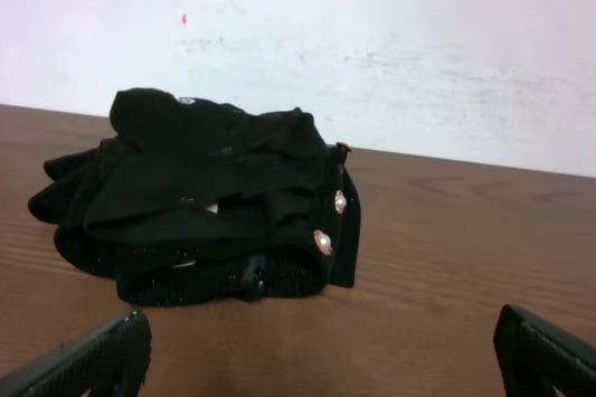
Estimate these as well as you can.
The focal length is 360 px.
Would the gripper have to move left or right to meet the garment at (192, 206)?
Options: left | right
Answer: left
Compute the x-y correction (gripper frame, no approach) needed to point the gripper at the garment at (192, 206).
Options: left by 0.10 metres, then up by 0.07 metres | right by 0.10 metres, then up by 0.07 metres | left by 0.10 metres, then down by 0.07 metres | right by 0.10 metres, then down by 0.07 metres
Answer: left by 0.10 metres, then down by 0.07 metres
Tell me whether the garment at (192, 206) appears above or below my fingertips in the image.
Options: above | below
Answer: above
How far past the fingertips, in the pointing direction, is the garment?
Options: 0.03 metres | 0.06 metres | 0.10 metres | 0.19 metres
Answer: 0.19 metres
